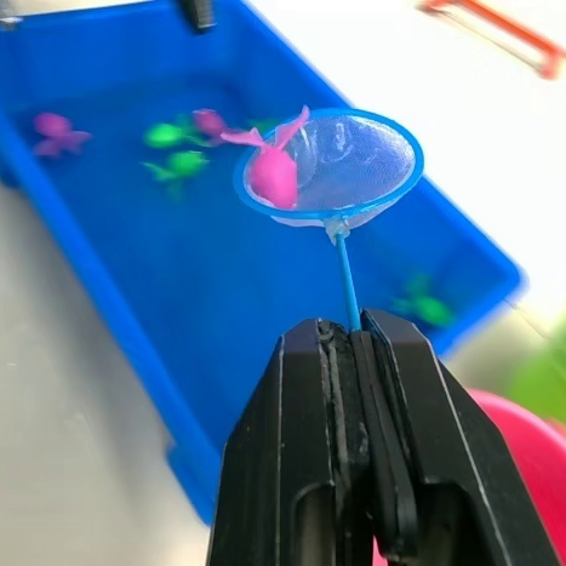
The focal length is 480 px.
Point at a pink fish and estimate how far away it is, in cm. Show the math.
Pixel: (56, 127)
Edge pixels: (43, 135), (90, 135)
Size in the image = 90 − 43 = 47 px
True size ≈ 3.0 cm
Depth = focal length × true size / size in the image = 480 × 3.0 / 47 = 30.6 cm
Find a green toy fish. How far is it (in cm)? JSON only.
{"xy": [183, 164], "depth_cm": 31.2}
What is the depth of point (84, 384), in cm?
24.0
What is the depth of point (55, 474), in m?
0.219
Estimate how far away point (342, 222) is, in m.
0.170
